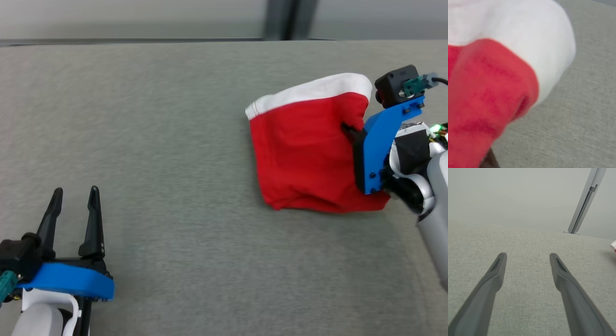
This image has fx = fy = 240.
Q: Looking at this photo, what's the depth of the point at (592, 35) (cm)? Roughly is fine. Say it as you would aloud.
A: twenty-four centimetres
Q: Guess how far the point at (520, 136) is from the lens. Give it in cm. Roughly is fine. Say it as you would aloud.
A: seventeen centimetres
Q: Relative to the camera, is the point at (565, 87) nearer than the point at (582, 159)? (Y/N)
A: N
